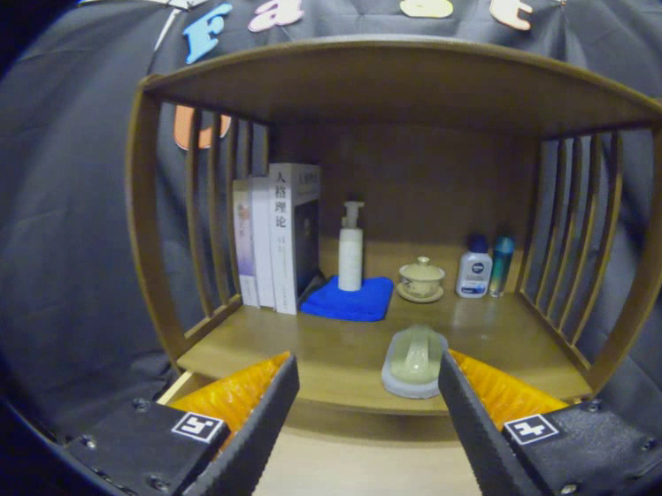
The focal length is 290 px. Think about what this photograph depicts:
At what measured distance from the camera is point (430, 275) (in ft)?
1.508

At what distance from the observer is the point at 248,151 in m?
0.446

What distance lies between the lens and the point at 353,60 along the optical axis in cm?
20.8

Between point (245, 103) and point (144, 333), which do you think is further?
point (144, 333)

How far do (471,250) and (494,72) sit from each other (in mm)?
369

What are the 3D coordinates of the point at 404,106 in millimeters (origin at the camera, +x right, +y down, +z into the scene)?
(98, -233, 350)

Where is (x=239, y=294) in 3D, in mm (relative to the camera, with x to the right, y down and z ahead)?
(-159, 91, 467)

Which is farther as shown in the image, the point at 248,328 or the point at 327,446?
the point at 248,328

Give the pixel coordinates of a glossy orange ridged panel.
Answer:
(235, 392)

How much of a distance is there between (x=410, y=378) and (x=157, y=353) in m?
1.294

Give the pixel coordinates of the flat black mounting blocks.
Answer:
[133, 454]

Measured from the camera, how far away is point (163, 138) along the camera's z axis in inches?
32.00

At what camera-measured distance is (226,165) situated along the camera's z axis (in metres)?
0.416

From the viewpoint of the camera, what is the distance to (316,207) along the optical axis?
0.524 metres

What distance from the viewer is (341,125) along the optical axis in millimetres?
489

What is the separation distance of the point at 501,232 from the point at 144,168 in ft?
1.919

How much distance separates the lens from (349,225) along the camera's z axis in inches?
20.31

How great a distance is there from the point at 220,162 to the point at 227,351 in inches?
12.59

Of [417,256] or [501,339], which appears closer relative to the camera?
[501,339]
